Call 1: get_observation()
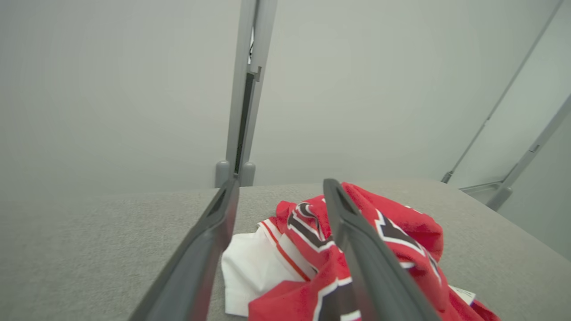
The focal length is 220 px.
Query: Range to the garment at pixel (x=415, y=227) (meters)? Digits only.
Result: 0.198
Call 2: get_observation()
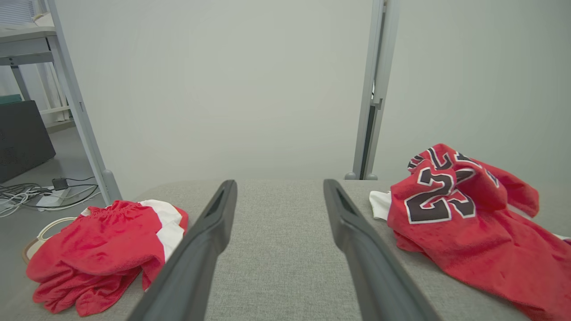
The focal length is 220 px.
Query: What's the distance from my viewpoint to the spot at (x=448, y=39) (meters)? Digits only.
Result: 0.607
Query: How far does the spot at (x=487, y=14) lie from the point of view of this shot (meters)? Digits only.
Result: 0.570
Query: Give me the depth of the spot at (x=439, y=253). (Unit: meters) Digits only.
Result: 0.233
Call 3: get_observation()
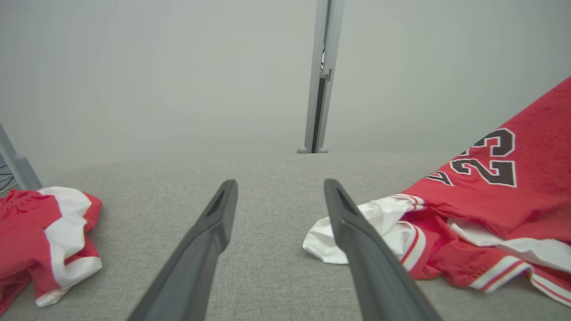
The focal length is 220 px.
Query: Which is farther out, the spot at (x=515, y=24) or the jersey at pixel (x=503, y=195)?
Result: spot at (x=515, y=24)
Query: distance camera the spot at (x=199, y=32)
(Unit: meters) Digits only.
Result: 0.587
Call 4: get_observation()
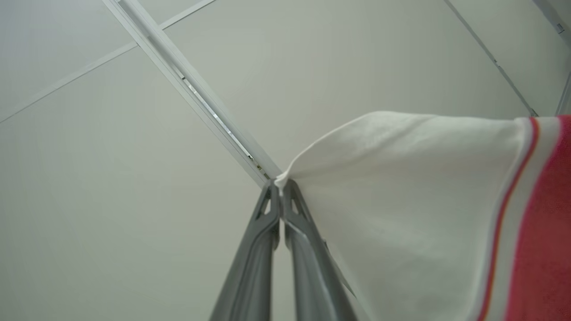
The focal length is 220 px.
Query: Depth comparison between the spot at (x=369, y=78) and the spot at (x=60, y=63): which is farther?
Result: spot at (x=369, y=78)
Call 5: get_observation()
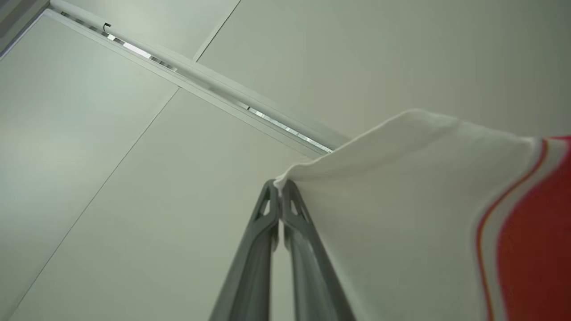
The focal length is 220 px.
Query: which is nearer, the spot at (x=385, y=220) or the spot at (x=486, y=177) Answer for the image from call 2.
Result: spot at (x=486, y=177)
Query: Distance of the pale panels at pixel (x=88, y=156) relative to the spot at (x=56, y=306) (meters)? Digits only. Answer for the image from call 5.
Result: 0.322
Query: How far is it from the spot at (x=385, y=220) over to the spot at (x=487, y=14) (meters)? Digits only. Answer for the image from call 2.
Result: 0.698
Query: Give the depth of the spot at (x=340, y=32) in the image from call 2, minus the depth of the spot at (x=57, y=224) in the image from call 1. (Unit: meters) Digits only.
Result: 0.443
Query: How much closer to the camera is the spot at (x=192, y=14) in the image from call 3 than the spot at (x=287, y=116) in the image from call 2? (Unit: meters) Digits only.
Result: 0.176
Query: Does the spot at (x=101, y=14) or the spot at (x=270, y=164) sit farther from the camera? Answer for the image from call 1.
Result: spot at (x=270, y=164)
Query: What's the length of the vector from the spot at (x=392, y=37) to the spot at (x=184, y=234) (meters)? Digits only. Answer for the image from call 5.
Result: 0.643
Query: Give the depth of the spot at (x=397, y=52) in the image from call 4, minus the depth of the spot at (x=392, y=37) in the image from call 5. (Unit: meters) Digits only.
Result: 0.272
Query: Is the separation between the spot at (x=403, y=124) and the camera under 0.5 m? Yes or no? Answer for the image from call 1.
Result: No
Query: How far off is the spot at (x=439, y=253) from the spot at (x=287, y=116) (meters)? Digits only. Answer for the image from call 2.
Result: 0.600
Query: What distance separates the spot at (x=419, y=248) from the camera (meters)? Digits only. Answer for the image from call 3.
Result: 0.201
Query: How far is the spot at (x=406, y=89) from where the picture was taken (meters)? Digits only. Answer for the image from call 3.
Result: 0.720
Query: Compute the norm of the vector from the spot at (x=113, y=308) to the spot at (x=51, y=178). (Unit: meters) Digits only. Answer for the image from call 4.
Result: 0.331
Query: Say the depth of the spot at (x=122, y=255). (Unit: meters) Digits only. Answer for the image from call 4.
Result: 0.491
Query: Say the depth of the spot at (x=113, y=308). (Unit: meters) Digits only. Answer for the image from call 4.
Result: 0.464
